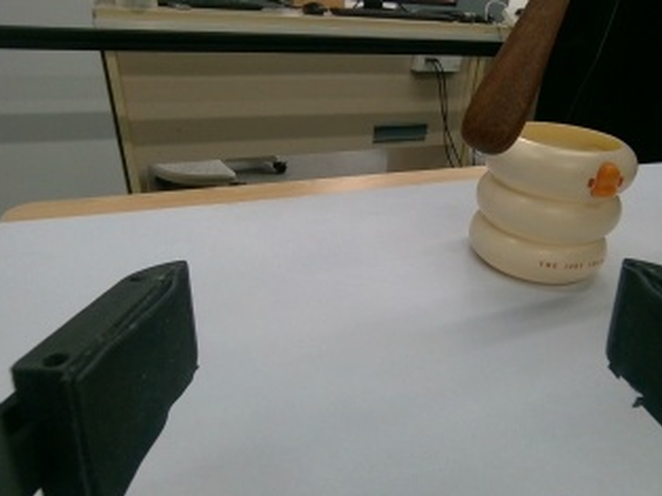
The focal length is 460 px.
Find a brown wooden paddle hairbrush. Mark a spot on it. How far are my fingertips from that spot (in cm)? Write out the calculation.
Where the fingertips would meet: at (390, 282), depth ≈ 11.4 cm
Brown wooden paddle hairbrush: at (503, 97), depth ≈ 22.4 cm
Forward = object depth - fingertip depth = 22.4 - 11.4 = 11.0 cm
Right of the fingertips ≈ 6.5 cm
Down from the fingertips ≈ -8.3 cm
Total distance = sqrt(forward^2 + right^2 + down^2) = sqrt(11.0^2 + 6.5^2 + (-8.3)^2) = 15.2 cm
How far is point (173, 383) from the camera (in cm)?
8.4
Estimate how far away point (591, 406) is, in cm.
23.3
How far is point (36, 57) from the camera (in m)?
1.116
